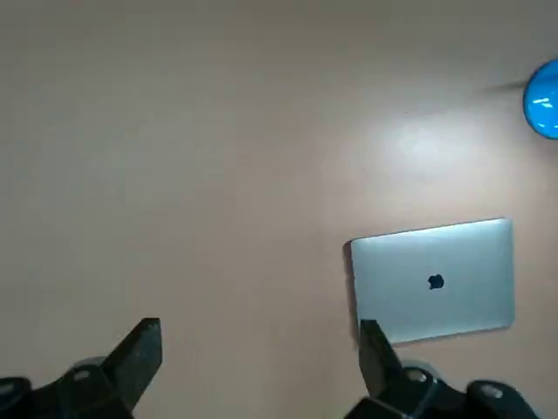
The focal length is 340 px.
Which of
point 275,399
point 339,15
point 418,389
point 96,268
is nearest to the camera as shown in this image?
point 418,389

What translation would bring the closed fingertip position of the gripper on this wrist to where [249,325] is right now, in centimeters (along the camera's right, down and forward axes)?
(-4.9, 15.4, 46.8)

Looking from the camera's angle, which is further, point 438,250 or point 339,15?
point 438,250

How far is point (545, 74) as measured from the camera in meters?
0.584

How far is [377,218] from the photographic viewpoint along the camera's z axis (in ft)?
2.002

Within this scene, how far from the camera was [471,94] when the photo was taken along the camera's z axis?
1.936 ft

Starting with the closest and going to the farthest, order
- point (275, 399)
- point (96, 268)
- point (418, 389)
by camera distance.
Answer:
point (418, 389) → point (96, 268) → point (275, 399)

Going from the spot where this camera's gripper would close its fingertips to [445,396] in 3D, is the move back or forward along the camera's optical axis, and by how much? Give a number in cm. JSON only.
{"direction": "back", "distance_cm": 6.3}

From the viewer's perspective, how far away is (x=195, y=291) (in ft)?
2.010

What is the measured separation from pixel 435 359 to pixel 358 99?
0.511m

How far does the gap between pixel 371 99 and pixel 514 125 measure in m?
0.265

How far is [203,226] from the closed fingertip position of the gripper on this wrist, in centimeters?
46.2

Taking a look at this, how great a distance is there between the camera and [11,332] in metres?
0.607

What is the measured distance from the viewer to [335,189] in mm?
601

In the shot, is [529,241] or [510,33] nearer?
[510,33]

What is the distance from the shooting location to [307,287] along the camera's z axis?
0.620 metres

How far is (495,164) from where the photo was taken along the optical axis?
608 mm

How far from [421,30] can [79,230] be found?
684 mm

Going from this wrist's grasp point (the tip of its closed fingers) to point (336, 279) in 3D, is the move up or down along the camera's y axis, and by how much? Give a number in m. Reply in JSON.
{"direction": "down", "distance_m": 0.069}

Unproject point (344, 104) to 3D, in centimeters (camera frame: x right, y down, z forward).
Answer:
(11.0, -19.0, 58.3)

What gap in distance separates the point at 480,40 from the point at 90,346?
884 mm

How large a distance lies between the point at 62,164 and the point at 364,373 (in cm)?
62.2

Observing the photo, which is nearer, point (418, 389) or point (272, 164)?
point (418, 389)

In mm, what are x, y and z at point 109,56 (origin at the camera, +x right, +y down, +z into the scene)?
(-284, -262, 557)

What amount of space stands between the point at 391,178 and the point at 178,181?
1.229 ft

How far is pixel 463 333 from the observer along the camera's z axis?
64.5cm

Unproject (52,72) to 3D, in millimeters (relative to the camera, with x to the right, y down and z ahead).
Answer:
(-378, -235, 556)
